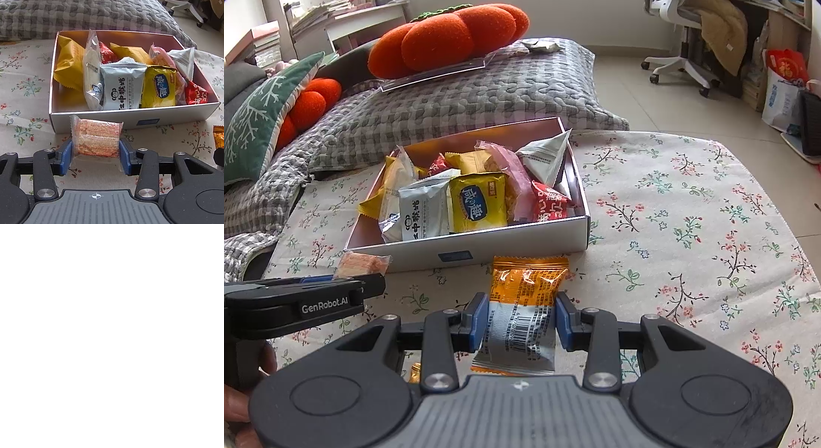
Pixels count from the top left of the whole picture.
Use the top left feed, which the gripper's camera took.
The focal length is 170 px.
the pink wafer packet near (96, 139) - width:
4.0 centimetres
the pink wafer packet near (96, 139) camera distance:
13.9 centimetres
